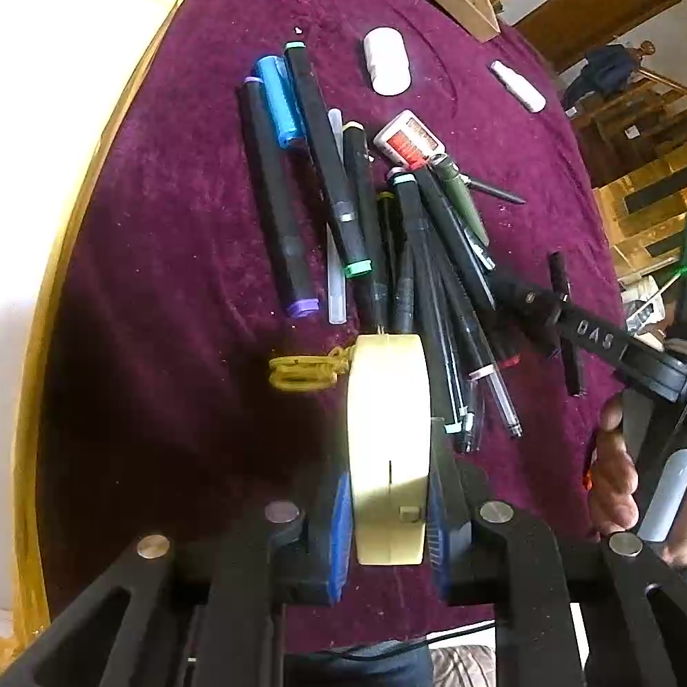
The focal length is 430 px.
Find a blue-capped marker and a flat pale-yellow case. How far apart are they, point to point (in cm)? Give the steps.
Blue-capped marker: pixel (279, 103), depth ≈ 22.2 cm
Flat pale-yellow case: pixel (390, 441), depth ≈ 9.7 cm
Difference in the image plane ≈ 16.9 cm
Depth difference = 22.2 - 9.7 = 12.5 cm
Distance = sqrt(difference in the image plane^2 + depth difference^2) = sqrt(16.9^2 + 12.5^2) = 21.0 cm
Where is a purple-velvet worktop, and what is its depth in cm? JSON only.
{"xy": [188, 158], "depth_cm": 18.7}
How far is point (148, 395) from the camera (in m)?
0.145
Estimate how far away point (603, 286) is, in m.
0.513
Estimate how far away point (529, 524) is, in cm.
7.4
